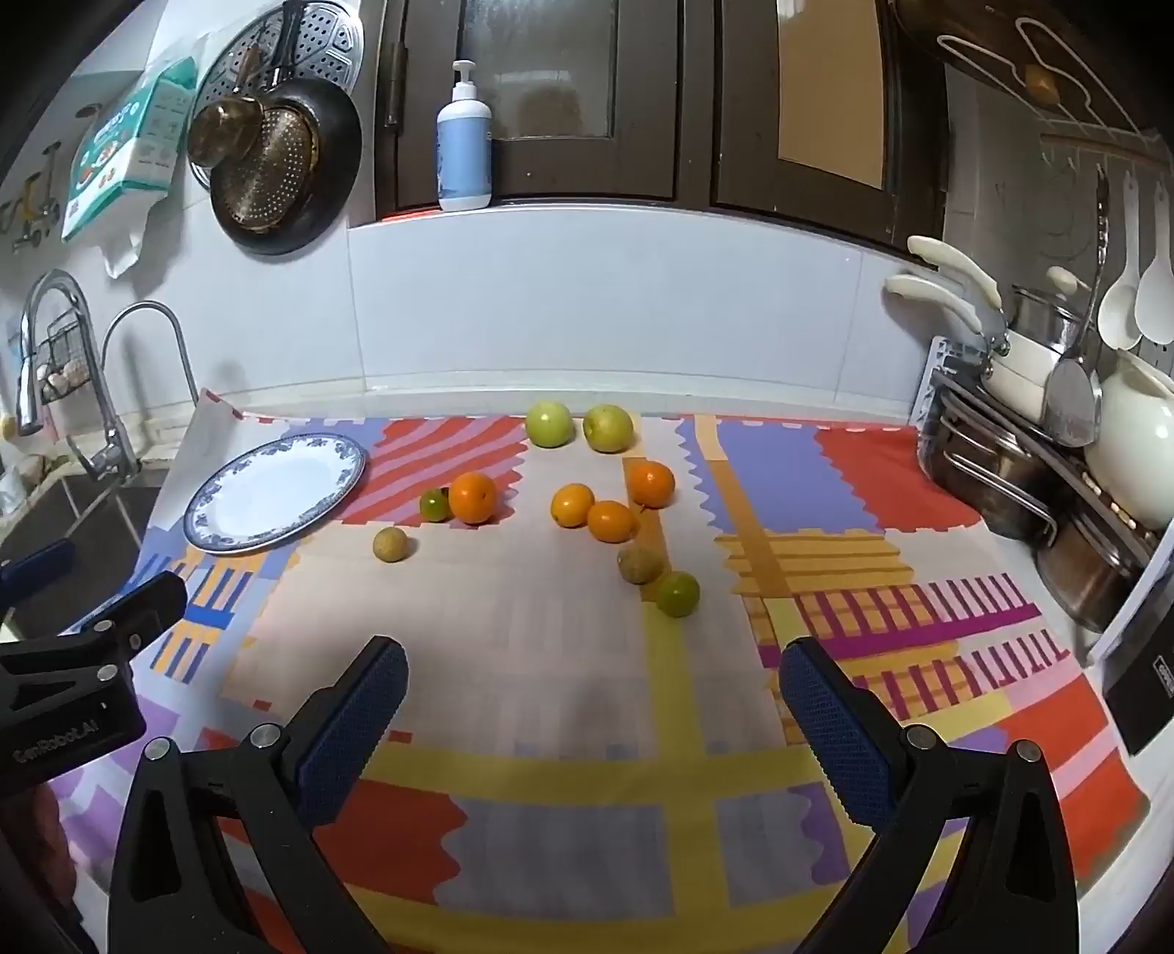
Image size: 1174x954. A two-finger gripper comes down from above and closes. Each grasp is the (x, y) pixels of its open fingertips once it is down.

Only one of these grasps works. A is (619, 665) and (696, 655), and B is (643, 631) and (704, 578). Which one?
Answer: B

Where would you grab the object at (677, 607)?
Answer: [[638, 594], [712, 611]]

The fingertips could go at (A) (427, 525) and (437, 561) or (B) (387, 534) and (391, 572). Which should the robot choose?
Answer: B

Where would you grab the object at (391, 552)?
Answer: [[351, 558], [433, 545]]

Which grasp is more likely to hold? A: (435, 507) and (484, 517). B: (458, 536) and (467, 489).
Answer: B

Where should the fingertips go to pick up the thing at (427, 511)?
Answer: [[407, 512], [511, 498]]

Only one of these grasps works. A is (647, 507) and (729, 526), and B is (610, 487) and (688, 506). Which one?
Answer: B

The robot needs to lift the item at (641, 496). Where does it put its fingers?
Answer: [[619, 489], [680, 503]]

